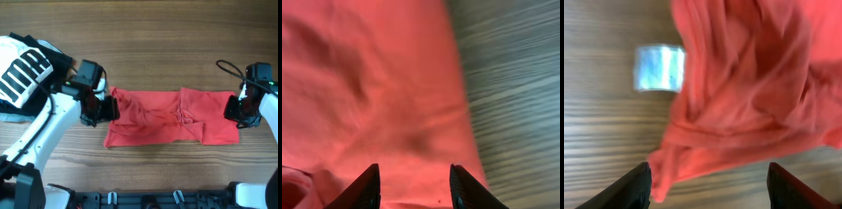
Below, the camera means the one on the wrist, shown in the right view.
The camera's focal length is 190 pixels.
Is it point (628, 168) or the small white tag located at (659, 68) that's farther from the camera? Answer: point (628, 168)
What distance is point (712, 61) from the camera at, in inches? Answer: 6.0 in
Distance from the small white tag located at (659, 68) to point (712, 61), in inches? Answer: 1.7 in
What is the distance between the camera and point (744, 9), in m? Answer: 0.146 m
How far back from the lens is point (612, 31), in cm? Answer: 13.2 cm
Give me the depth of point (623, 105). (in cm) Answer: 15.6 cm
